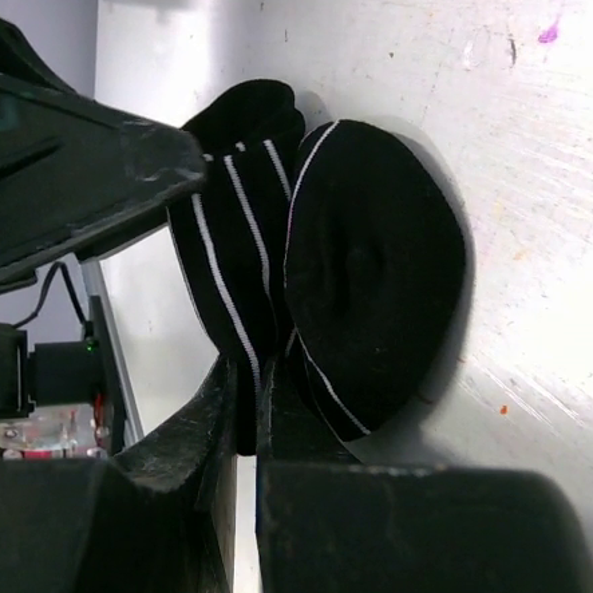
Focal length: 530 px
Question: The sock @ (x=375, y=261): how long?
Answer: ~64 millimeters

